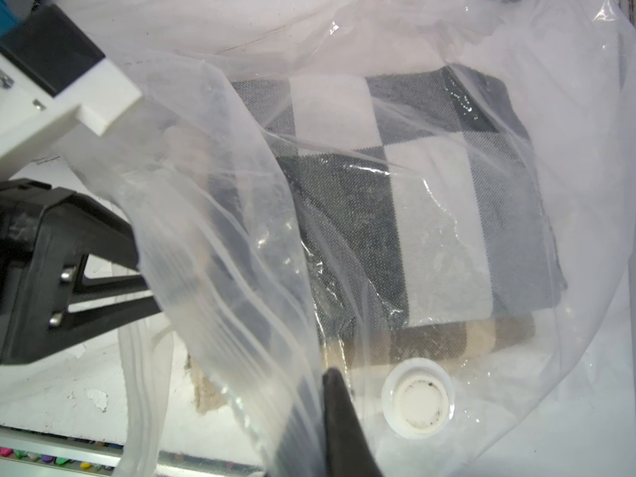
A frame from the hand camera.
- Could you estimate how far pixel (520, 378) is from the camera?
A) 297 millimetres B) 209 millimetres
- A
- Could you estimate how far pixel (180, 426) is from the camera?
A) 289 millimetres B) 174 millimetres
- A
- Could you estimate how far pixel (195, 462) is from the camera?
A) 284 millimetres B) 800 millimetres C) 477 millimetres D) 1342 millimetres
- A
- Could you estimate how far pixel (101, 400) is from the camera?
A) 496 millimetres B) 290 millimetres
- B
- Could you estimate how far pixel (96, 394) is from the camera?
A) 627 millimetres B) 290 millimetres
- B
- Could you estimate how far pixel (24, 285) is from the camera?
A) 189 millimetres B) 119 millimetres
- B
